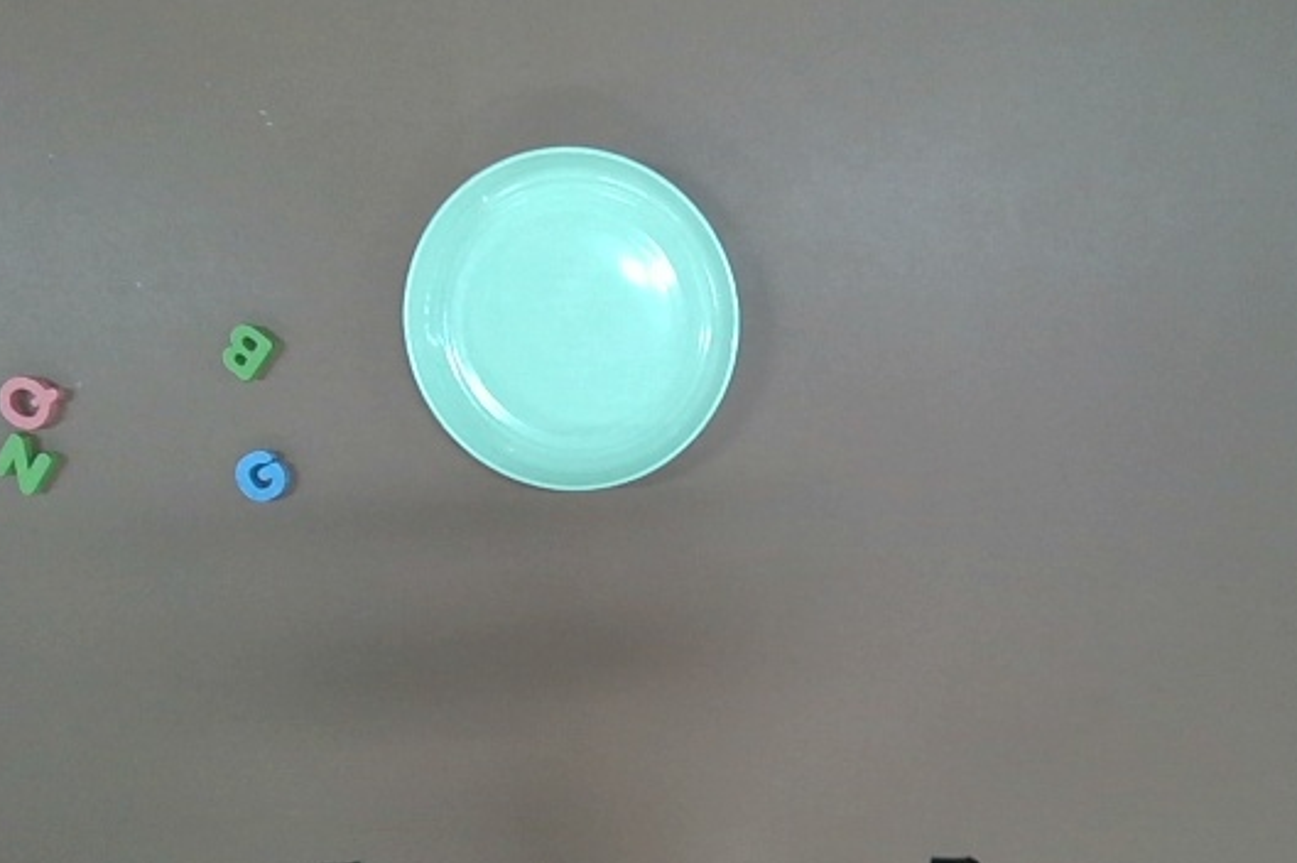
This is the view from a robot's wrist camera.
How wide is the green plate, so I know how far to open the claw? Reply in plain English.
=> Close to 195 mm.
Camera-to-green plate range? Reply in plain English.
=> Estimated at 576 mm.
